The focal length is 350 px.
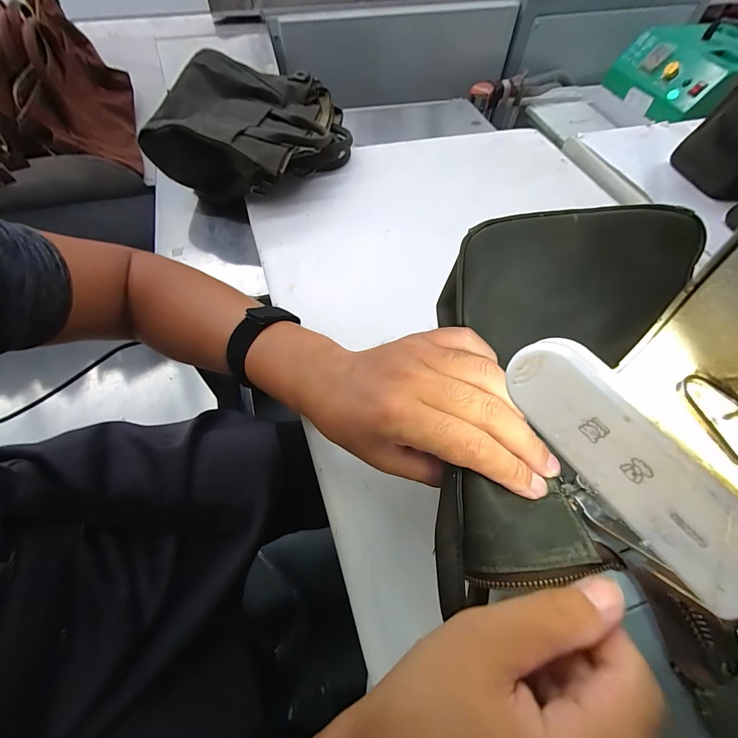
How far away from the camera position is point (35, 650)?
0.299m

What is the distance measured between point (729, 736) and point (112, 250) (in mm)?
482

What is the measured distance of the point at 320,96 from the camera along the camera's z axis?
61.2 centimetres

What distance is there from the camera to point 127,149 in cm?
74.6

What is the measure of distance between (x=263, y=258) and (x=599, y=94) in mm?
1199

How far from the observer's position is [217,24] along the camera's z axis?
840 millimetres

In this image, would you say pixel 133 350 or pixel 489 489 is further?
pixel 133 350

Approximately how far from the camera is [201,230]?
1.778ft

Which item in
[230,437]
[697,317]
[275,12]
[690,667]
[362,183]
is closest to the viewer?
[697,317]

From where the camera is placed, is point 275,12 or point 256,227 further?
point 275,12

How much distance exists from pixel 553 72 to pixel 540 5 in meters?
0.160

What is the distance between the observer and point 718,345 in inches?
3.22

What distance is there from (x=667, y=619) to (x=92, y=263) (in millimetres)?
445

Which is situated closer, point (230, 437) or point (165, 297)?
point (165, 297)

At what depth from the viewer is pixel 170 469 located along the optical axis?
1.366 ft

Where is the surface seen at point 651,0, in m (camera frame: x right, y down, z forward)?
(0.817, -1.067, 1.016)

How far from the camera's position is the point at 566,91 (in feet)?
3.475

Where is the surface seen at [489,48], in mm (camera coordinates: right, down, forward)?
(328, -874, 956)

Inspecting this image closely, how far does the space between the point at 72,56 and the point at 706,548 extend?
1.097m

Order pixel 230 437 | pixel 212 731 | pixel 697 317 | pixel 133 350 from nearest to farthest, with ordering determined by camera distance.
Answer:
pixel 697 317 → pixel 212 731 → pixel 230 437 → pixel 133 350

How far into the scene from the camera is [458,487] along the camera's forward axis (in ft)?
0.634

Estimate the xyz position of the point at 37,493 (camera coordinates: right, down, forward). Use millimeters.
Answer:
(-329, 124, 349)

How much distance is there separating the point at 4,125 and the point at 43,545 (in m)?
0.676
